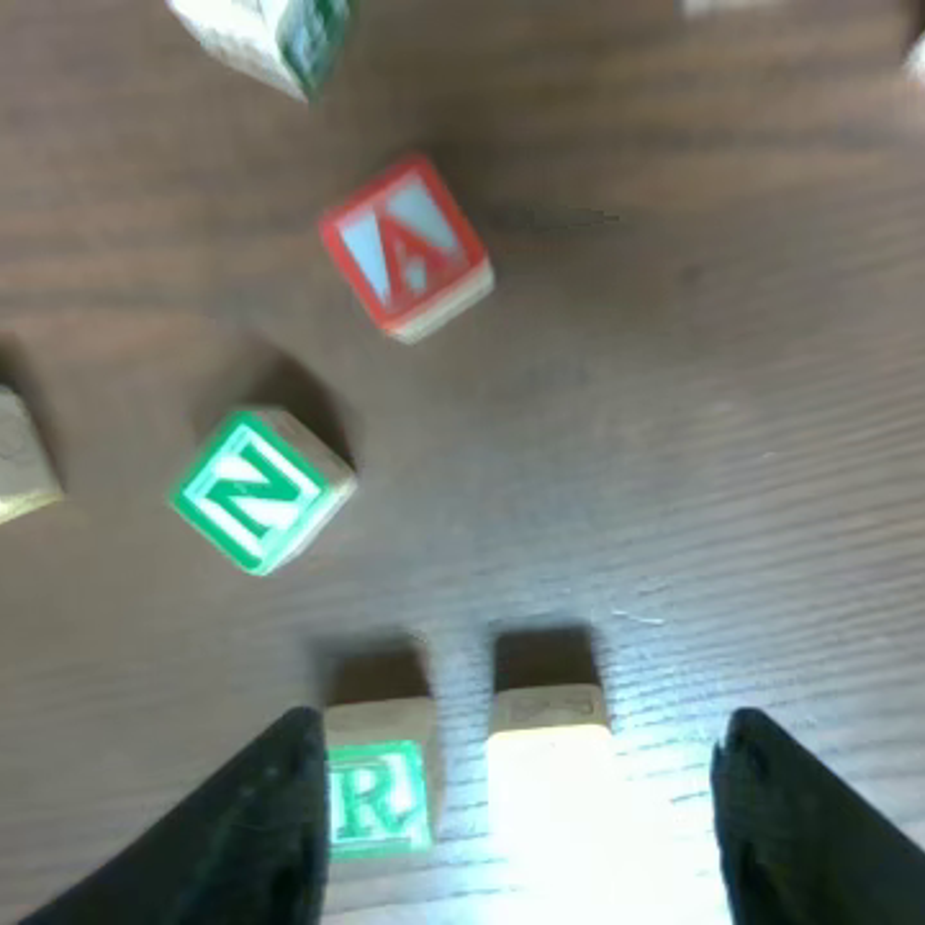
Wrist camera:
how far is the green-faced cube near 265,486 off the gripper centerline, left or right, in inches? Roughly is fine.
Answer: 2 inches to the left.
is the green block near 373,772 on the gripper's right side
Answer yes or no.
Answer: No.
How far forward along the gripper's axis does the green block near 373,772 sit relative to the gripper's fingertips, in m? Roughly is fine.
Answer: 0.07 metres.
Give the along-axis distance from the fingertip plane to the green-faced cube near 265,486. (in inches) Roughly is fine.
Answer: 4 inches.
